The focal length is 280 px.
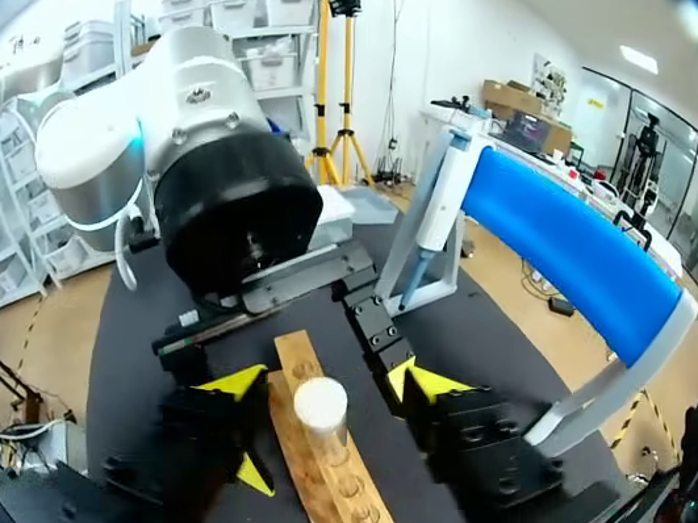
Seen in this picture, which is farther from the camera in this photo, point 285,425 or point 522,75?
point 522,75

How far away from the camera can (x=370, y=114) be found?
223.6 cm

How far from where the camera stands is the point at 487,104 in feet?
8.327

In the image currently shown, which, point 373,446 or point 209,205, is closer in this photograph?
point 209,205

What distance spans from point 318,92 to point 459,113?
1.105 meters

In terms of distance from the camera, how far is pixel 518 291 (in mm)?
1544

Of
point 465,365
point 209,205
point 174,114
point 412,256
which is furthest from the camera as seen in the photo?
point 412,256

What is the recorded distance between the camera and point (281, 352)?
261 millimetres

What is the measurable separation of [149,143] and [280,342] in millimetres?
219

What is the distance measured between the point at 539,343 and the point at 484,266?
2.193ft

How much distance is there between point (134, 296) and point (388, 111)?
8.173 feet

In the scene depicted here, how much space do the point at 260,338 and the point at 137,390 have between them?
0.210 m

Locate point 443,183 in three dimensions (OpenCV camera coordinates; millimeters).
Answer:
(86, -71, 235)

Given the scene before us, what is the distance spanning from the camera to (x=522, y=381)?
0.312 m

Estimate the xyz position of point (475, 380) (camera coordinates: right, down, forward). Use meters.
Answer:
(0.172, 0.159, 0.323)

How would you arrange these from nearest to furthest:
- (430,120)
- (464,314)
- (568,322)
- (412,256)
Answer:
1. (464,314)
2. (412,256)
3. (568,322)
4. (430,120)

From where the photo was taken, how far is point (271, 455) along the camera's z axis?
24.4 cm

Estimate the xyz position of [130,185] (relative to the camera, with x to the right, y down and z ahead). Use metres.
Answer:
(-0.195, -0.071, 0.186)

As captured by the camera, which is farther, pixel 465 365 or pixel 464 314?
pixel 464 314

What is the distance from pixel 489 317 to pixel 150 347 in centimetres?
54.3

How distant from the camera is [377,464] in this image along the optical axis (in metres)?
0.244

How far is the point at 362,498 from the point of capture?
0.510 feet

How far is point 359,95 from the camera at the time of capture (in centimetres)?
208.7
